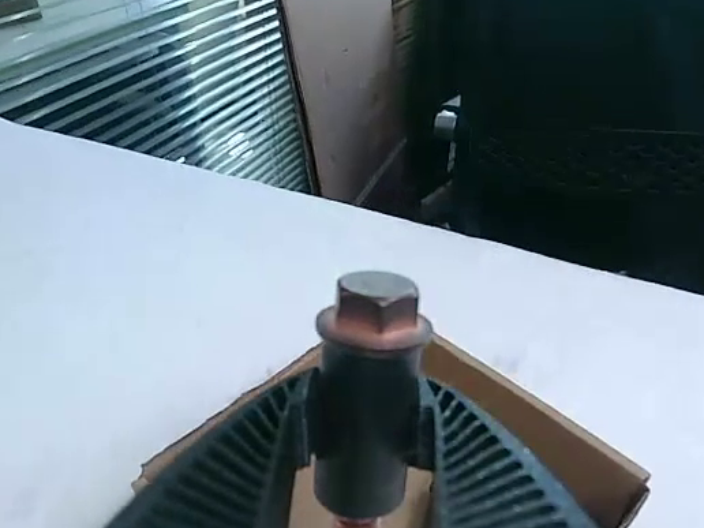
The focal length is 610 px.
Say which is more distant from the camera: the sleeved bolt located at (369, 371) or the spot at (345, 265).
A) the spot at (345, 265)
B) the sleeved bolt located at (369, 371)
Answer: A)
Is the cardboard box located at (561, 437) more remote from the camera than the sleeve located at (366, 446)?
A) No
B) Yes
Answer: B)
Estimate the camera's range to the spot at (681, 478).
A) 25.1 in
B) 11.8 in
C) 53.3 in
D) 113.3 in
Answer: B)
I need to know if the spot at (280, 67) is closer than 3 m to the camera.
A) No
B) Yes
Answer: B)
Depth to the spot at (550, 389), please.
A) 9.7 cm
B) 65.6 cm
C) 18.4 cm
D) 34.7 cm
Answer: D)
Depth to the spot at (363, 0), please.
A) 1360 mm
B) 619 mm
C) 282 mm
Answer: A)
